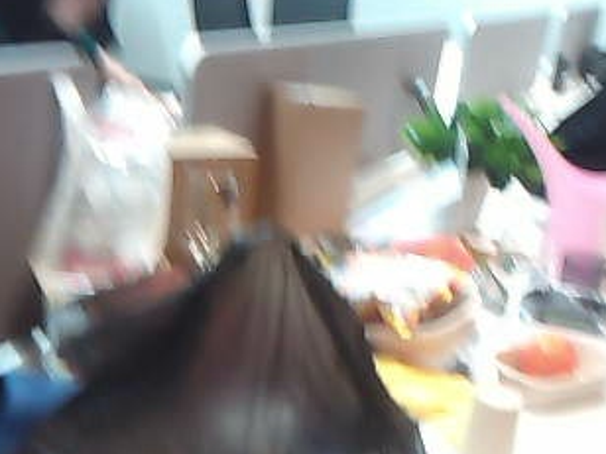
Check whether the distance from the camera to the spot at <520, 252> is below 0.7 m.
No.
Check whether the distance from the camera to the spot at <54, 419> is below 0.2 m.
No.
Check whether the distance from the camera to the bag at <217, 449> is below 0.9 m.
Yes.
Check whether the distance from the camera to the spot at <294, 99> is below 3 m.
Yes.
Check whether the distance from the camera to the spot at <235, 99> is below 0.8 m.
No.
Check whether the distance from the camera to the spot at <87, 93> is below 0.4 m.
No.
How far would I have to move to get from the spot at <87, 93> to the bag at <217, 449> in a straight line?
About 0.67 m.
Of the spot at <364, 164> and the spot at <587, 303>, which sits deeper in the scene?
The spot at <364, 164>.
